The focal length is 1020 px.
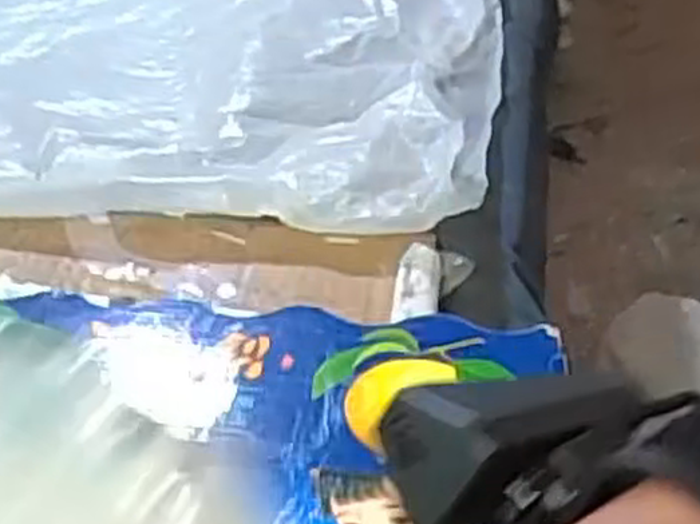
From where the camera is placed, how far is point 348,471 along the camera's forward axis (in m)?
0.375

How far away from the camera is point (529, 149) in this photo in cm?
63.2

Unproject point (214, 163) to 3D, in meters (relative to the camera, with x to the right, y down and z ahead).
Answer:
(-0.076, -0.055, 0.578)

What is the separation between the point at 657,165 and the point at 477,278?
145.2 cm

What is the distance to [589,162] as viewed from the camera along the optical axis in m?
1.868

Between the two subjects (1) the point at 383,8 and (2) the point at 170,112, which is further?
(1) the point at 383,8

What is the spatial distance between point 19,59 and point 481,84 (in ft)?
1.050

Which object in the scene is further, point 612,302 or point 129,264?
point 612,302

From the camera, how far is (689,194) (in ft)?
5.804

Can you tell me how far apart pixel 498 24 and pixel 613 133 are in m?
1.323

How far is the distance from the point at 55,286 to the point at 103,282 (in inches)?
0.90

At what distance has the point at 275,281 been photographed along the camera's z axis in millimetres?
477

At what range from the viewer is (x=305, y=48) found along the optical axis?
0.671 m

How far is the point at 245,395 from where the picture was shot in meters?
0.409

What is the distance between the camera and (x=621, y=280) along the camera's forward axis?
1.606 m

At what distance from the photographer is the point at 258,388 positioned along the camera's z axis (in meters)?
0.414

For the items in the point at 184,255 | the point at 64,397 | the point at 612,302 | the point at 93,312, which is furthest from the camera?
the point at 612,302

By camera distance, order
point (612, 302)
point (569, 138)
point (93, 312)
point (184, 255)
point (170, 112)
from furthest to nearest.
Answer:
point (569, 138)
point (612, 302)
point (170, 112)
point (184, 255)
point (93, 312)

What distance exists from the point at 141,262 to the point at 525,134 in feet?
0.863

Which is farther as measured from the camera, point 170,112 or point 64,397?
point 170,112

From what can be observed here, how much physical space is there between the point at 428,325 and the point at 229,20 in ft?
1.149

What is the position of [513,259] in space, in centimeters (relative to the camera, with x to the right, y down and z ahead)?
(8.1, 0.0, 50.9)

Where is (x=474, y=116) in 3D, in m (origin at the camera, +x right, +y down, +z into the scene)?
(0.072, -0.084, 0.603)
